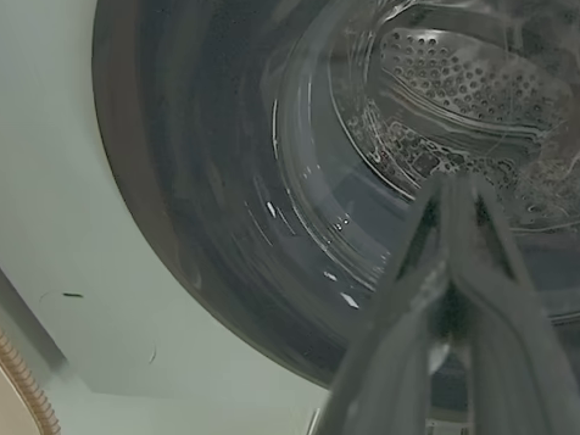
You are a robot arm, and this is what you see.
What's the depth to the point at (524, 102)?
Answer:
It's 14.7 in away.
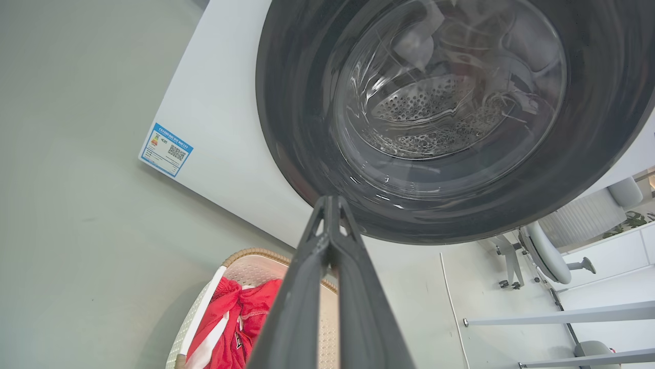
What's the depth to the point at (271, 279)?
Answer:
It's 18.9 in away.
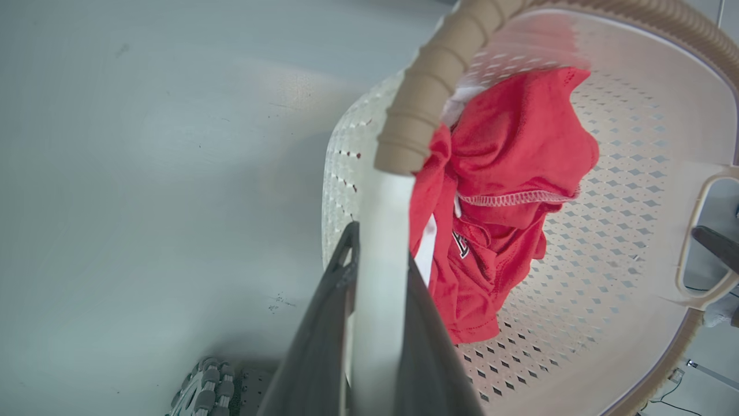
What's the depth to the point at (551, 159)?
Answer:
It's 5.7 in away.
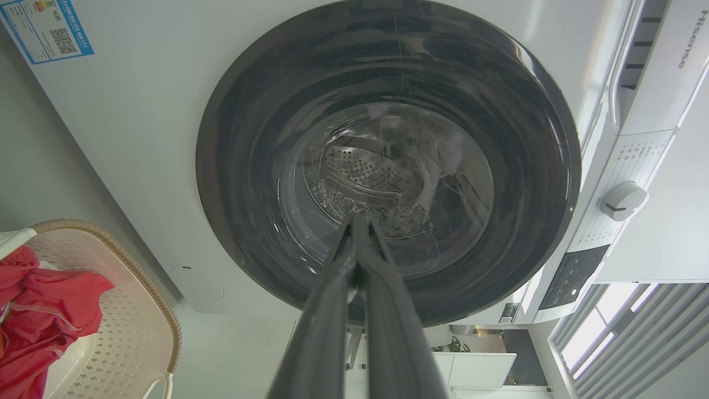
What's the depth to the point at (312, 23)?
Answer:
It's 10.6 in away.
